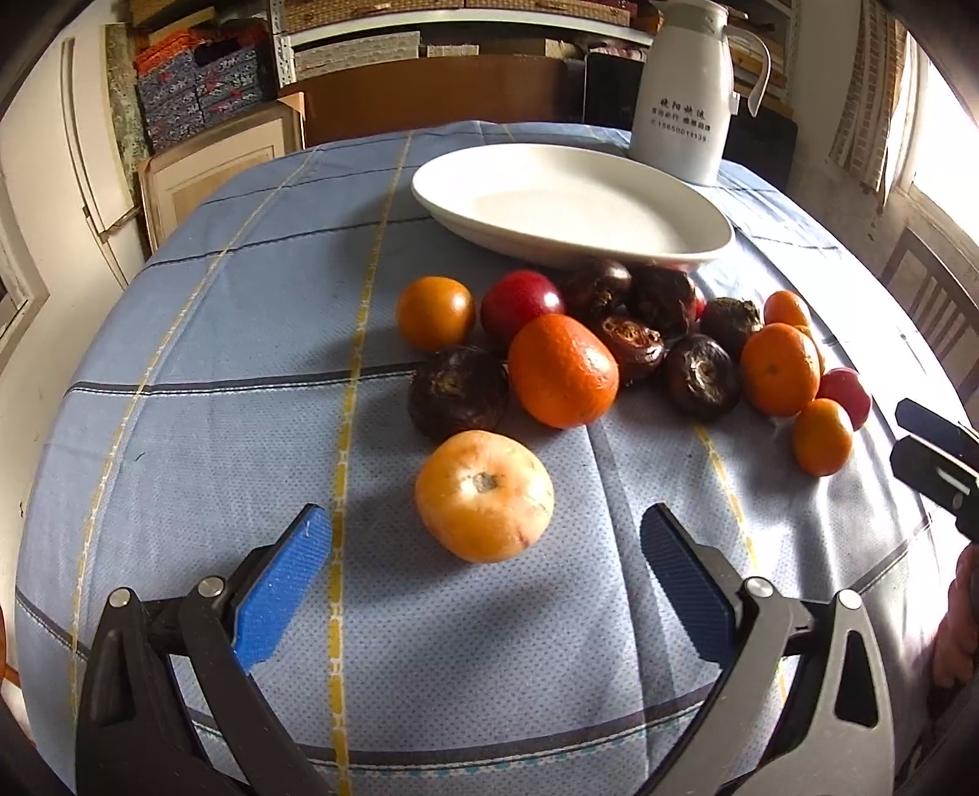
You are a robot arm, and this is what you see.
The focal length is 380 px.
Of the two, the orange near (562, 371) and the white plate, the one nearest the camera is the orange.
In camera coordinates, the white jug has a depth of 34.3 cm.
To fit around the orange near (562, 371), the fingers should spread 4.4 cm.
